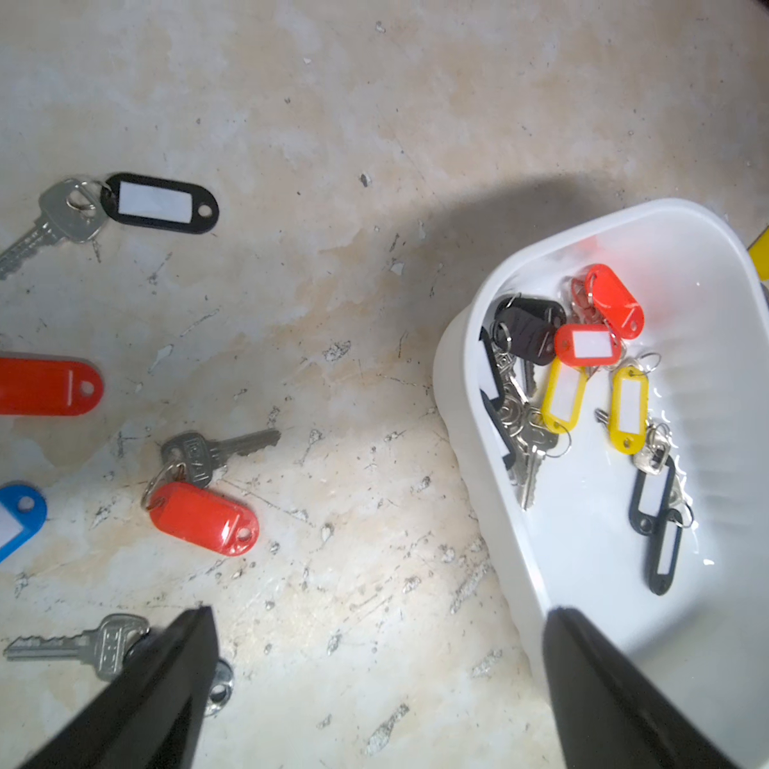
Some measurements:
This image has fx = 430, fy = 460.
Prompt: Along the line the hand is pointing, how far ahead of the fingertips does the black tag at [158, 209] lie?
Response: 14.7cm.

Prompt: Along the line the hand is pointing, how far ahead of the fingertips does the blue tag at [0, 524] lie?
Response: 6.9cm.

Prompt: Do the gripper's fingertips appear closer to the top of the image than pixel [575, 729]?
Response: Yes.

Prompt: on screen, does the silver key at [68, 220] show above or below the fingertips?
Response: Above.

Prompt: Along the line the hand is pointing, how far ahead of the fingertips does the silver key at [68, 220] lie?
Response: 13.6cm.

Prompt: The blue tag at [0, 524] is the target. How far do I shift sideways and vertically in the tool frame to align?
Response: Left: 16.0cm; down: 3.8cm.

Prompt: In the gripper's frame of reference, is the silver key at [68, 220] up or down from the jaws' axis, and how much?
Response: Up: 6.3cm.

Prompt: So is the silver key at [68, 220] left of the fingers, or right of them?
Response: Left.

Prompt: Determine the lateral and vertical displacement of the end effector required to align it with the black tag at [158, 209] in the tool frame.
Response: Left: 10.8cm; up: 6.6cm.

